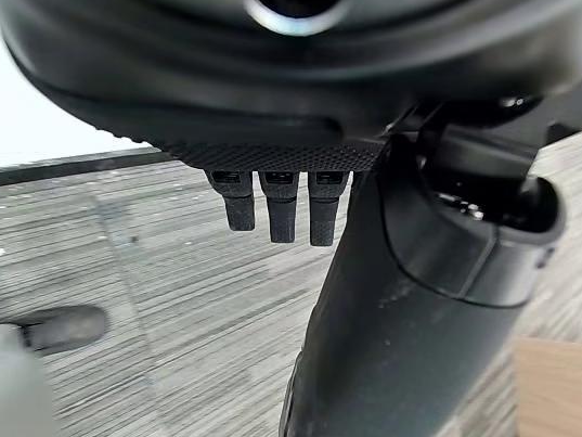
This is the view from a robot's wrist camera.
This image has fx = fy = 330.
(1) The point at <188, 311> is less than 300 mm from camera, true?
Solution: No.
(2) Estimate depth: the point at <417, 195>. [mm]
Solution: 56
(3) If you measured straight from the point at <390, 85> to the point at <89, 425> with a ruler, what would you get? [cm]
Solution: 66.1
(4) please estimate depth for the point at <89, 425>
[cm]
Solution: 51.7
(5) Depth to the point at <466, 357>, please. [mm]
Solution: 62
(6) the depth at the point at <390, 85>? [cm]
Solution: 4.9
